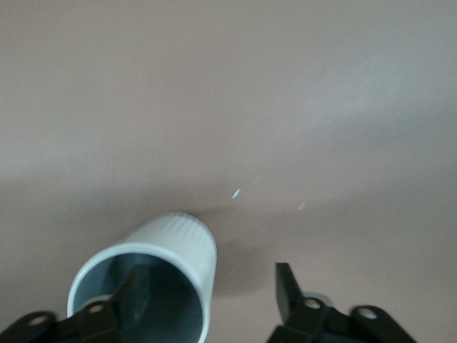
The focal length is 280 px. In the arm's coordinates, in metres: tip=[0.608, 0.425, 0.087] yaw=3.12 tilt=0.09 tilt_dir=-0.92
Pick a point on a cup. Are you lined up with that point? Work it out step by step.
Cup: at (178, 250)
Where the gripper would land: (223, 232)
Error right in the picture ≈ -0.020 m
Error up in the picture ≈ 0.013 m (measured parallel to the ground, though from here the point appears below the landing spot)
Picture right, in the arm's axes = (cos(yaw), sin(yaw)) = (cos(3.12), sin(3.12)) = (-1.000, 0.022)
Picture up, in the arm's axes = (-sin(yaw), cos(yaw)) = (-0.022, -1.000)
Move = error right × picture right + error up × picture up = -0.020 × (-1.000, 0.022) + 0.013 × (-0.022, -1.000) = (0.020, -0.013) m
New position = tip + move = (0.608, 0.425) + (0.020, -0.013) = (0.628, 0.412) m
Length of the move = √(0.020² + (-0.013)²) = 0.024 m
Lined up (within 0.02 m)? 0.024 ≥ 0.02, so no
